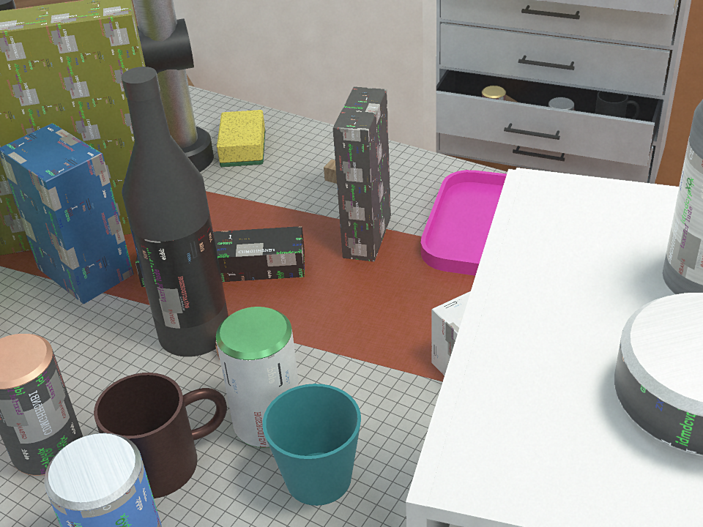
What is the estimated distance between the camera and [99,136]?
1.053 m

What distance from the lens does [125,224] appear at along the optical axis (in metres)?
1.131

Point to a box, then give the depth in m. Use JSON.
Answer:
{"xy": [67, 211], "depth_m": 0.976}

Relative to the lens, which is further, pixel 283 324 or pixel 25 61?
pixel 25 61

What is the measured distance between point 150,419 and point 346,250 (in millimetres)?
310

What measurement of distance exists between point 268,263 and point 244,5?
4.698ft

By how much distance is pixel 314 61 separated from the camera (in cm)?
230.7

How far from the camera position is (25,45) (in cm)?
97.3

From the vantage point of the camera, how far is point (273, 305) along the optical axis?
1028 mm

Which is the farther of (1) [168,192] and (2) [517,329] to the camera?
(1) [168,192]

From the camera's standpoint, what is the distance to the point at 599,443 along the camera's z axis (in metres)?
0.455

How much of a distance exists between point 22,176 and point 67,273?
117mm

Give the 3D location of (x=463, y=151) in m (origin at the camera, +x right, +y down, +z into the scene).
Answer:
(0.339, -0.339, 2.884)

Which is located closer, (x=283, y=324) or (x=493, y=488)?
(x=493, y=488)

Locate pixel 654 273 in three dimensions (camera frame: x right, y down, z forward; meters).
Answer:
(0.175, 0.006, 0.549)

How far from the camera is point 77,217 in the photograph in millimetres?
989

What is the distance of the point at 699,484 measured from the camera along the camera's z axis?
0.433m

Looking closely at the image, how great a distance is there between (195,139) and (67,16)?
281 mm
